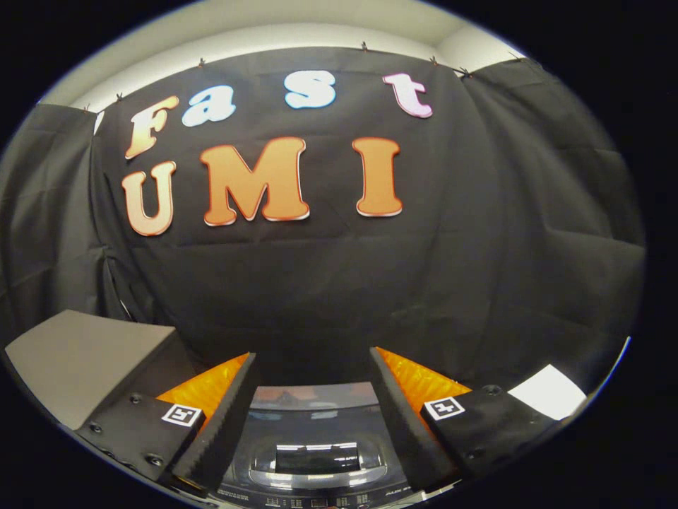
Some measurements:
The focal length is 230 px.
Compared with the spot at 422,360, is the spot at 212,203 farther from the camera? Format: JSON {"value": false}
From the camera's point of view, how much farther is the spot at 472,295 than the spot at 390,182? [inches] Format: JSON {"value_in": 4.7}
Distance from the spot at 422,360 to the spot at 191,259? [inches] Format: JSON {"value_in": 45.1}
